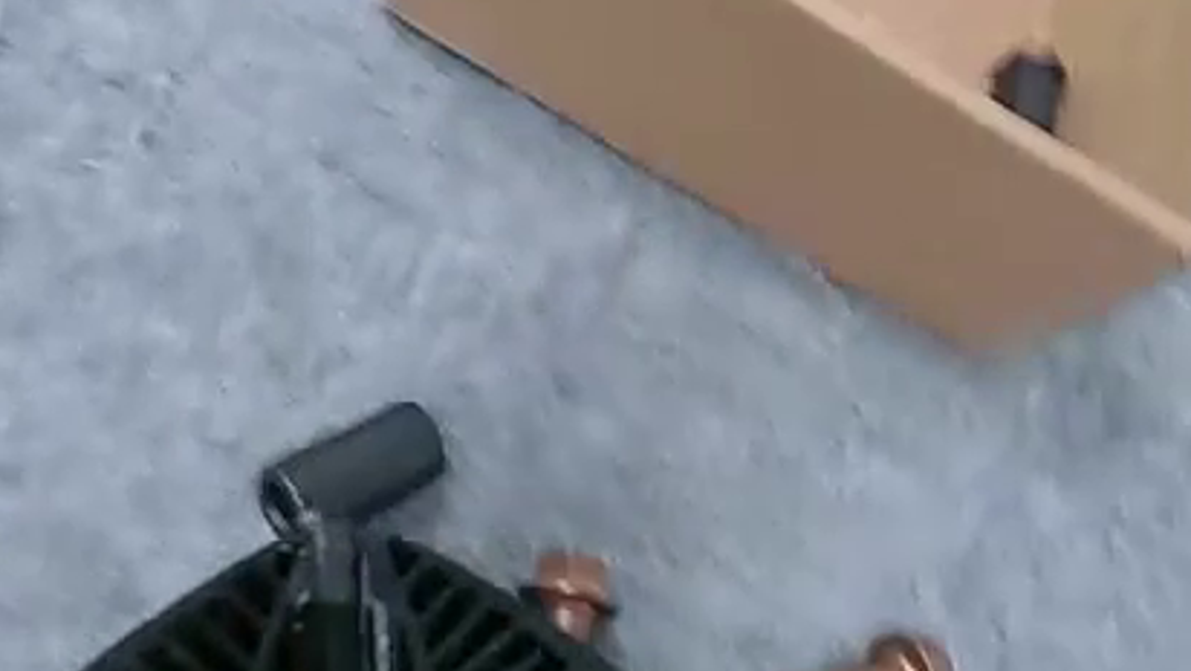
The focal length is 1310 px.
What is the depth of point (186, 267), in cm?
27.5
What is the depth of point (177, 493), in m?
0.255
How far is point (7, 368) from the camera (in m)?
0.254
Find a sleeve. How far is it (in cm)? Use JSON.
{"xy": [354, 464], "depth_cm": 24.8}
